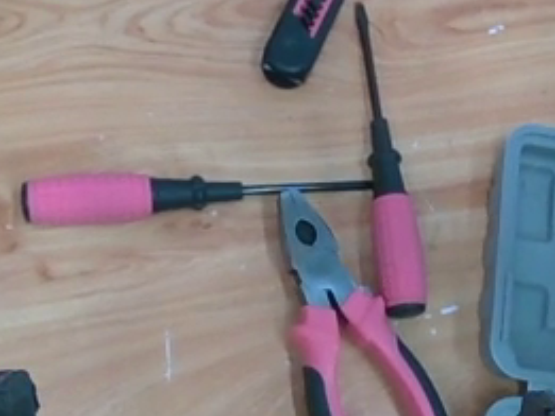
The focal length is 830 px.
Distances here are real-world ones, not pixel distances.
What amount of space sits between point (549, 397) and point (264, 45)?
293mm

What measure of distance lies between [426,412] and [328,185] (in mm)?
116

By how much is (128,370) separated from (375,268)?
12.2 cm

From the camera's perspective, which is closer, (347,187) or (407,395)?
(407,395)

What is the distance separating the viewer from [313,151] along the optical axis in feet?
1.326

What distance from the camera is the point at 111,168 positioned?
388 millimetres

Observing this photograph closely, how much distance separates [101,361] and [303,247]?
0.102 meters

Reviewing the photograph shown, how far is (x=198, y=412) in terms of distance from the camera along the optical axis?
0.357 meters

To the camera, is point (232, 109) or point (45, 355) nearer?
point (45, 355)

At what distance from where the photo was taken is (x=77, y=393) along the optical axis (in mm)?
353

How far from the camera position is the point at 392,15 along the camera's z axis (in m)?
0.434

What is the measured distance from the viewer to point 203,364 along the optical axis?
364 mm

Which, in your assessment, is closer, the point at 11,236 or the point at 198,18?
the point at 11,236

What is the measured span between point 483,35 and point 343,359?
0.610ft

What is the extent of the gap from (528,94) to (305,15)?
12.1 centimetres

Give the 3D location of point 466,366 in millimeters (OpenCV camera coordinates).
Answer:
(88, 74, 380)

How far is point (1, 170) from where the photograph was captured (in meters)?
0.380

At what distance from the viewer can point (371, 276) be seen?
38.7 centimetres

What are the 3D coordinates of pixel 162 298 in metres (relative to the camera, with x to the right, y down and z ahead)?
(-0.052, 0.041, 0.371)

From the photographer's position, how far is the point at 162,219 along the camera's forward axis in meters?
0.383

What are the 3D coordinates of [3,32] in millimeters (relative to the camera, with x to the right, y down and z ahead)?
(-130, -82, 402)
